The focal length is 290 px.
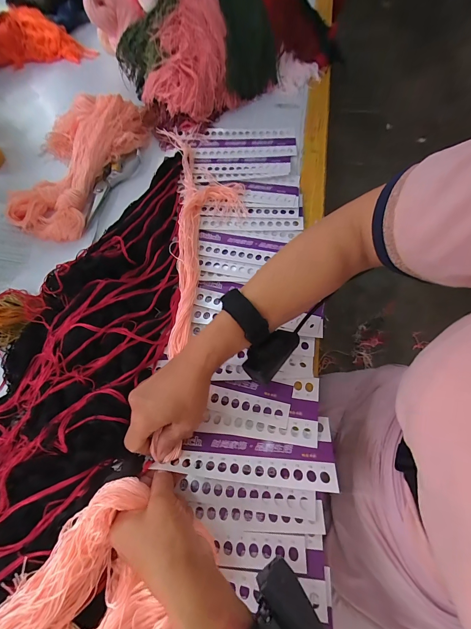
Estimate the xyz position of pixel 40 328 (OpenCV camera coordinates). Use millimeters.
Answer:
(-268, 21, 385)

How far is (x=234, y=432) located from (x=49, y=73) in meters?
1.071

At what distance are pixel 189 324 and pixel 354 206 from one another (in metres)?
0.238

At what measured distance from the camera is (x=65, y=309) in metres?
0.388

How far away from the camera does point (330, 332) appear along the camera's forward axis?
1.224 m

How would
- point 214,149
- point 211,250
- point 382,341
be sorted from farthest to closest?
point 382,341 → point 214,149 → point 211,250

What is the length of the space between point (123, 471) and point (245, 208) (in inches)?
16.88

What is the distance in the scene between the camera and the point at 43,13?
85.0 centimetres

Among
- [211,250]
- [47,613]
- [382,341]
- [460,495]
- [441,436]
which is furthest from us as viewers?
[382,341]

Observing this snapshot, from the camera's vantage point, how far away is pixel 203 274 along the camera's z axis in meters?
0.449

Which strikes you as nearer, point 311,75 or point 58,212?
point 58,212

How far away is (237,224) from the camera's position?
0.497m

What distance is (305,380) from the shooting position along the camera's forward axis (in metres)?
0.367

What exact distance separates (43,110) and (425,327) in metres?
1.414

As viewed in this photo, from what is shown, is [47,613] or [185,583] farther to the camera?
[47,613]

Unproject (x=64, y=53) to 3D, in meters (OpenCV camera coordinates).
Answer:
(-0.462, -0.696, 0.813)

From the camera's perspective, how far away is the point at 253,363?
1.024 feet

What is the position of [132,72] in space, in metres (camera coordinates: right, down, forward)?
(-0.233, -0.535, 0.679)

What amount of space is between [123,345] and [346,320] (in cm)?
101.6

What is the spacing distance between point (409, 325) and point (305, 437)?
3.208 ft

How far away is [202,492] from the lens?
31.3 cm

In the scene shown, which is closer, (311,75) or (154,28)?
(154,28)

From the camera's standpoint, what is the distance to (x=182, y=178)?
0.550 meters
